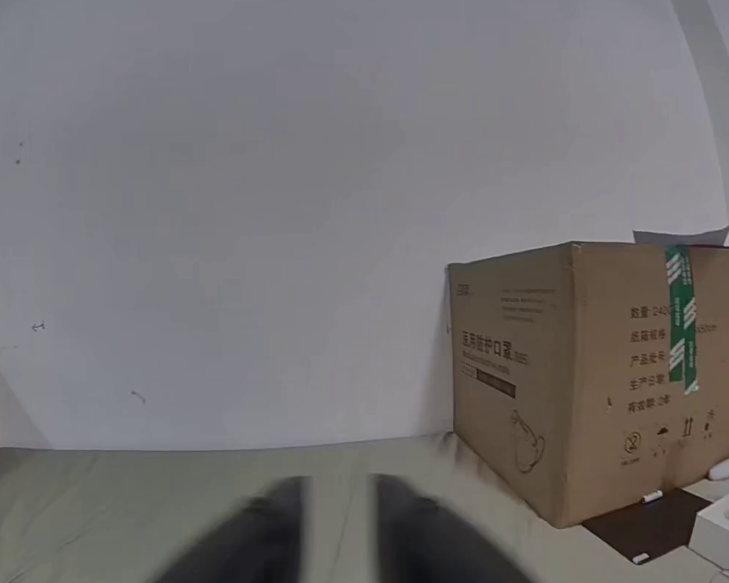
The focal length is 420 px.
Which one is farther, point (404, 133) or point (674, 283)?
point (404, 133)

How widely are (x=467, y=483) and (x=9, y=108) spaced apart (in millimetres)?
1767

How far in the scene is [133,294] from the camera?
1.061 metres

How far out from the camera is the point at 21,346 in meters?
0.993

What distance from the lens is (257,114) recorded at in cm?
112.3

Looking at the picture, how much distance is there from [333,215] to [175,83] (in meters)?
0.640

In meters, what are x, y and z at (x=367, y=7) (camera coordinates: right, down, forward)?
(0.026, -0.936, 1.180)

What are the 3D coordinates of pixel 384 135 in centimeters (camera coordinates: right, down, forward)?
(6.4, -45.9, 118.0)

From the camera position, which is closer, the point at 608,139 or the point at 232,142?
the point at 232,142

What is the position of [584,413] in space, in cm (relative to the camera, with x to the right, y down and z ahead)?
(36.3, 19.5, 61.1)

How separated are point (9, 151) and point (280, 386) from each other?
1.183 metres

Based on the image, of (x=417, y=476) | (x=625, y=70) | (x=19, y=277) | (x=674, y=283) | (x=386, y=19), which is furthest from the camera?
(x=625, y=70)

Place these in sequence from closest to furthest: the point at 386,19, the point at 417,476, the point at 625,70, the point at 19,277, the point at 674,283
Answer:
the point at 674,283 → the point at 417,476 → the point at 19,277 → the point at 386,19 → the point at 625,70

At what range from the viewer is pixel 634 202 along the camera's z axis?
133.2cm

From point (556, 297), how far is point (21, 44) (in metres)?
1.811

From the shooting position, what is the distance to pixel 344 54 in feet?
3.824

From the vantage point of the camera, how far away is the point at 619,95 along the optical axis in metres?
1.334

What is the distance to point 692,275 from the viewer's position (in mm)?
645

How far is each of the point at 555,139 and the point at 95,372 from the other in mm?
1632

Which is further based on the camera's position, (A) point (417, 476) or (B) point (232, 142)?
(B) point (232, 142)

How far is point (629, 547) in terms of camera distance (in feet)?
1.638

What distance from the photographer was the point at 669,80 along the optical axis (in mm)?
1395

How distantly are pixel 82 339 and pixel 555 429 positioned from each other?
47.96 inches
